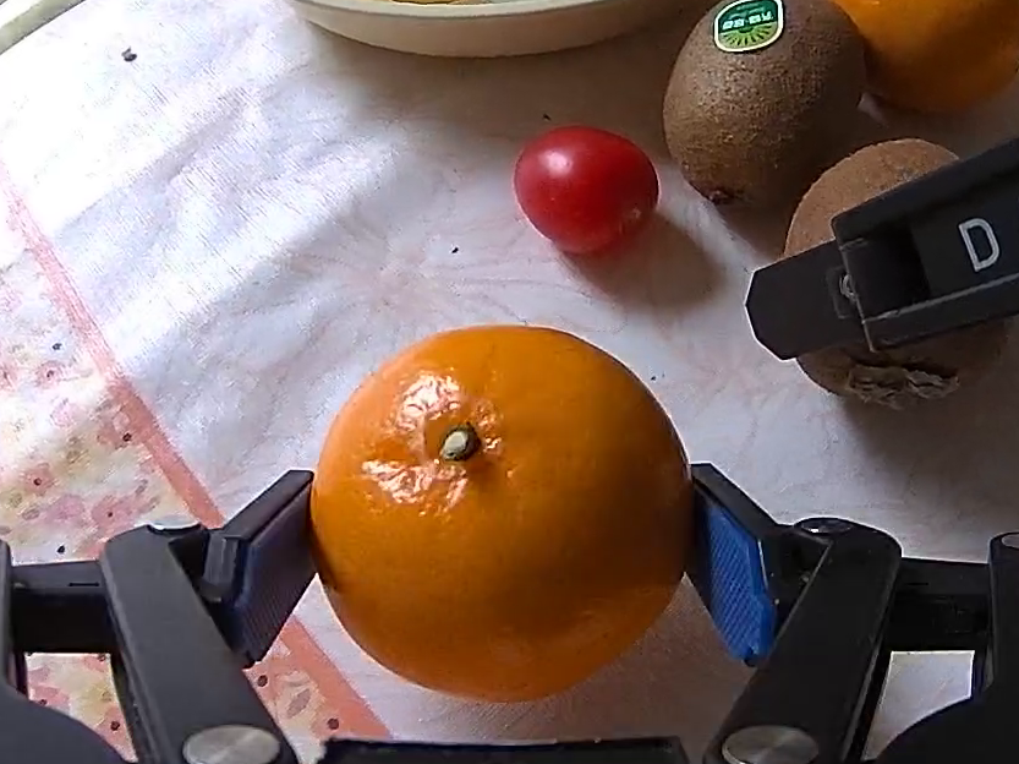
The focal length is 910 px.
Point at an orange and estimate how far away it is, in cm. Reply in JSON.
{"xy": [500, 509], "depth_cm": 11.7}
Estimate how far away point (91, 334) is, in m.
0.223
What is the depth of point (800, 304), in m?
0.150
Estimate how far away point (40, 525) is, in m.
0.191
